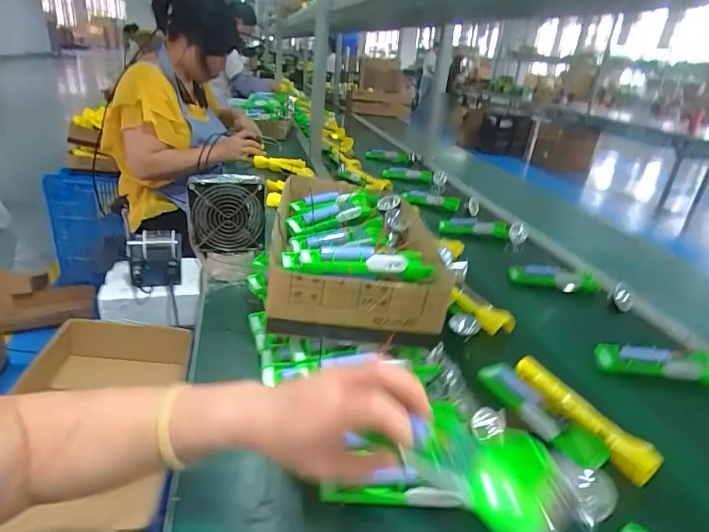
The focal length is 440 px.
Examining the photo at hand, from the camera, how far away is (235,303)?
2.423 ft

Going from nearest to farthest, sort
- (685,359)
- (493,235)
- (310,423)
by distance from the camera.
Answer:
(310,423) → (685,359) → (493,235)

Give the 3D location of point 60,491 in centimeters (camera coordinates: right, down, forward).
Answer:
(-21.8, 16.7, 32.6)

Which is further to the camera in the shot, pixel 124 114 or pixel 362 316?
pixel 124 114

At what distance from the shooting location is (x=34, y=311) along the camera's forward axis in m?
1.925

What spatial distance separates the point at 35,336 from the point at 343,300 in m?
1.775

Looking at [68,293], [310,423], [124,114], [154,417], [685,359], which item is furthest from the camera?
[68,293]

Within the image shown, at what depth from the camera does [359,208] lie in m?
0.788

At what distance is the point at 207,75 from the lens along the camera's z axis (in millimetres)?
1487

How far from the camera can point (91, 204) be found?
6.240ft

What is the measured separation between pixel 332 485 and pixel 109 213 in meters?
1.839

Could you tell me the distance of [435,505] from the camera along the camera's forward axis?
1.313 ft

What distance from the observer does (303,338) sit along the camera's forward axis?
53.1 centimetres

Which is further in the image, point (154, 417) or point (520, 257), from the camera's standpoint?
point (520, 257)

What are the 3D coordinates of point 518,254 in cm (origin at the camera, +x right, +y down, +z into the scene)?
(41.9, -2.9, 113.3)

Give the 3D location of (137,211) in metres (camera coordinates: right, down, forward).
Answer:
(-0.764, -0.193, 1.552)

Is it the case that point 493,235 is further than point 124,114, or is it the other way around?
point 124,114

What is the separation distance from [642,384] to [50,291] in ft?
7.731

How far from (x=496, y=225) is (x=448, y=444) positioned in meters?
0.912

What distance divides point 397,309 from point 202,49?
49.72 inches

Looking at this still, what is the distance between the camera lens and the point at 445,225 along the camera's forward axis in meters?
1.122

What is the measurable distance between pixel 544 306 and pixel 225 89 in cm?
238.6

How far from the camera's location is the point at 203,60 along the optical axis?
1449 mm
